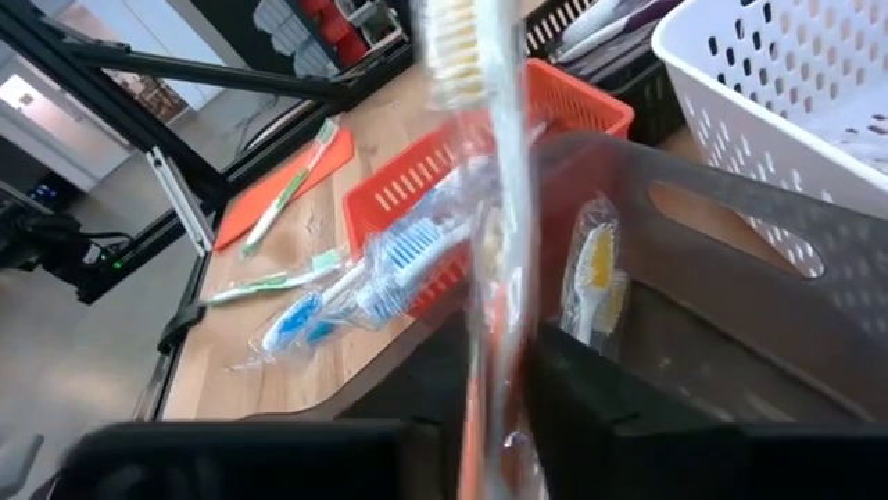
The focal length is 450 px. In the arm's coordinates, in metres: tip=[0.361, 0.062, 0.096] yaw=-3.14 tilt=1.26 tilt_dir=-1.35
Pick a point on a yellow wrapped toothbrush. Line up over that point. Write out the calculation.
Yellow wrapped toothbrush: pixel (595, 279)
Going straight down, the gripper lands at: (619, 464)
Gap right in the picture ≈ 0.019 m (as if seen from straight overhead; perspective puts the point's pixel left of the landing spot)
Gap up in the picture ≈ 0.049 m
Picture right, in the arm's axes = (cos(yaw), sin(yaw)) = (cos(-3.14), sin(-3.14)) = (-1.000, -0.002)
Picture up, in the arm's axes = (-sin(yaw), cos(yaw)) = (0.002, -1.000)
Move = gap right * picture right + gap up * picture up = 0.019 * (-1.000, -0.002) + 0.049 * (0.002, -1.000) = (-0.019, -0.049) m
New position = tip + move = (0.361, 0.062) + (-0.019, -0.049) = (0.342, 0.013) m
Distance to move = sqrt((-0.019)^2 + (-0.049)^2) = 0.053 m
Lined up before the move (within 0.02 m)? 0.053 >= 0.02, so no
